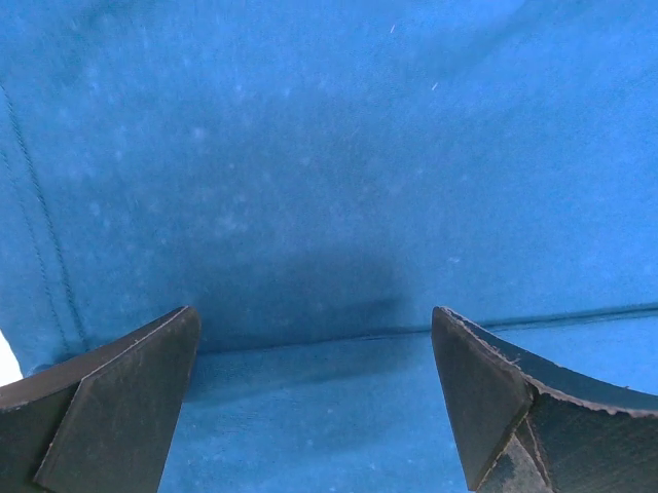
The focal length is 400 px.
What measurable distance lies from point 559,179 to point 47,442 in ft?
0.636

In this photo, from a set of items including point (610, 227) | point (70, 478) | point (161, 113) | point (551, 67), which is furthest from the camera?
point (610, 227)

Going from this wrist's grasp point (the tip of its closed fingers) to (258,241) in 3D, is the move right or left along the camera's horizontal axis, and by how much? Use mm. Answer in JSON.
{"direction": "left", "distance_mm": 22}

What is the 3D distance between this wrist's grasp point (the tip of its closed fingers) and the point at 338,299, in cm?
2.0

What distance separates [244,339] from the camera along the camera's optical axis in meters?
0.161

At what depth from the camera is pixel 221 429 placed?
0.167m

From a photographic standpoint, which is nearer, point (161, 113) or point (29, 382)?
point (29, 382)

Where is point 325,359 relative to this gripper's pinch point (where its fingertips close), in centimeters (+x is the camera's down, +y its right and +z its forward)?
(2.2, 0.4, 2.0)

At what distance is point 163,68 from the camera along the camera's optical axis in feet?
0.446

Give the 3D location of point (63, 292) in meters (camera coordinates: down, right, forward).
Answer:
(0.015, -0.099, 0.144)

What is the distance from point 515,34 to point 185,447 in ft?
0.704

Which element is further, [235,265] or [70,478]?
[235,265]

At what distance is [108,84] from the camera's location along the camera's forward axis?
0.134 m

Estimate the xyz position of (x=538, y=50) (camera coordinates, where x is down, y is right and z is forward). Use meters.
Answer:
(-0.080, 0.082, 0.160)

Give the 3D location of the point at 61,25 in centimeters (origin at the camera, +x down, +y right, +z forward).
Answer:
(-7.2, -8.8, 12.8)

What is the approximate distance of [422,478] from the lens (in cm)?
19.2

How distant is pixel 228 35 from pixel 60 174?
0.075 meters

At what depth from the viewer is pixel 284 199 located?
0.153m

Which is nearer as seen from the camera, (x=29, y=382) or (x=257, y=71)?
(x=29, y=382)

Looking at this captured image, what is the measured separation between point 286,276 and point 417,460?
0.366 feet

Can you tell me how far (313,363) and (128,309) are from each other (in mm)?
75

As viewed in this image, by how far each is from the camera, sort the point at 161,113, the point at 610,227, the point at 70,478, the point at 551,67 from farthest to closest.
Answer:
the point at 610,227 > the point at 551,67 > the point at 161,113 > the point at 70,478

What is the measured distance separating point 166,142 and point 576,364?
0.209 metres

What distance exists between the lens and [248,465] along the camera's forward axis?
0.173 metres

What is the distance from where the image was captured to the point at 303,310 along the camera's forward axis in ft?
0.536

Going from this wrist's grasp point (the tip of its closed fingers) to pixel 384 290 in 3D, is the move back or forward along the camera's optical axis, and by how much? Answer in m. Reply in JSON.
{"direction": "forward", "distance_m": 0.021}

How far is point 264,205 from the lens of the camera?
0.153 m
